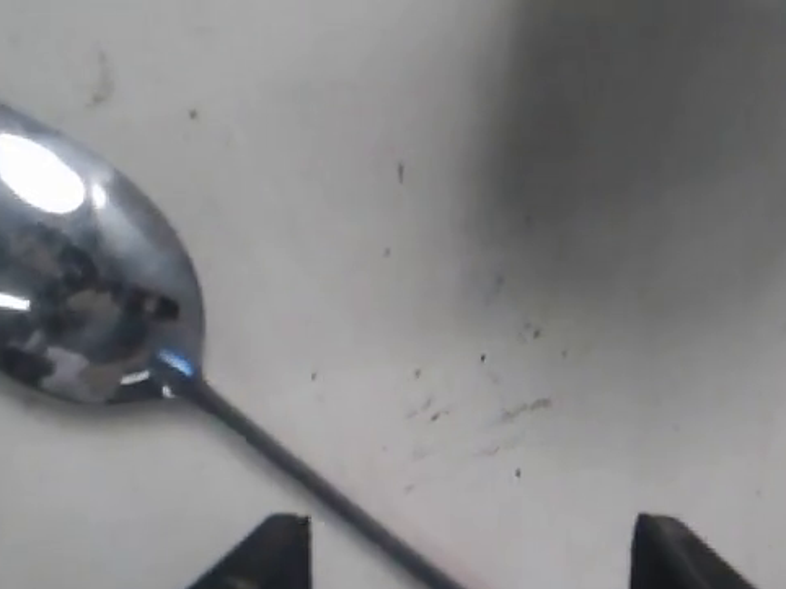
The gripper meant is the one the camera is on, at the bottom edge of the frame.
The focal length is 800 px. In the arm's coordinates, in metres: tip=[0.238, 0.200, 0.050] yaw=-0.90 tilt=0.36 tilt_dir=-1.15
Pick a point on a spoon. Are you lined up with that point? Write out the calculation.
Spoon: at (82, 312)
Going straight down, the gripper lands at: (372, 387)
Error right in the picture: about -0.053 m
Error up in the picture: about 0.025 m
Picture right, in the arm's axes = (cos(yaw), sin(yaw)) = (cos(-0.90), sin(-0.90)) = (0.622, -0.783)
Picture up, in the arm's axes = (-sin(yaw), cos(yaw)) = (0.783, 0.622)
Move = error right * picture right + error up * picture up = -0.053 * (0.622, -0.783) + 0.025 * (0.783, 0.622) = (-0.013, 0.057) m
New position = tip + move = (0.238, 0.200) + (-0.013, 0.057) = (0.225, 0.257) m
Length of the move = sqrt((-0.013)^2 + 0.057^2) = 0.058 m
Lined up (within 0.02 m)? 0.058 >= 0.02, so no
